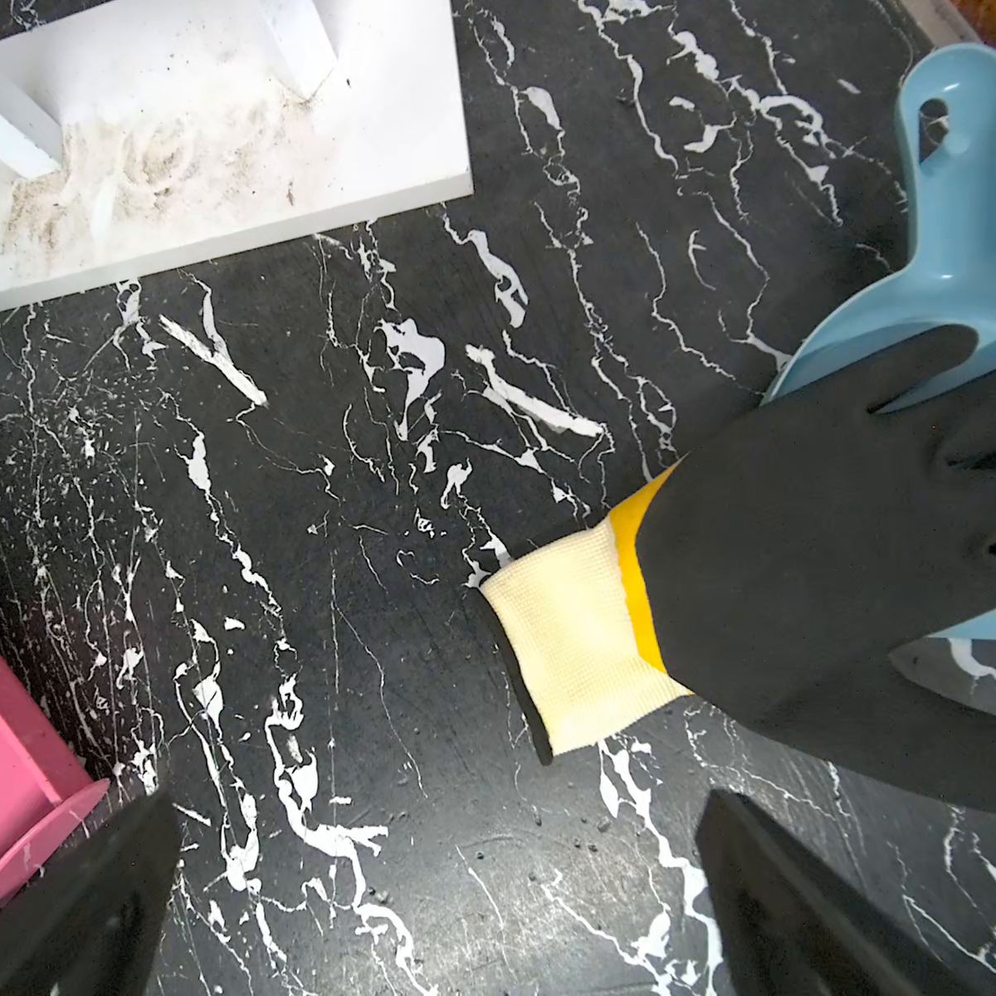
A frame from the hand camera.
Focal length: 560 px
Question: how far forward must the claw go to be level with the light blue dustpan at (x=978, y=276)
Answer: About 162mm

Question: Which of the two, the black rubber glove at (x=831, y=562) or the dusty white stand at (x=149, y=173), is closer to the fingers of the gripper?
Answer: The black rubber glove

Question: Give me the side offset to the light blue dustpan at (x=978, y=276), measured from the fingertips.
Answer: Right 201mm

Question: Vertically, in the gripper's view, how far is the light blue dustpan at (x=978, y=276) from the jaws' center line?
Answer: Up 66mm

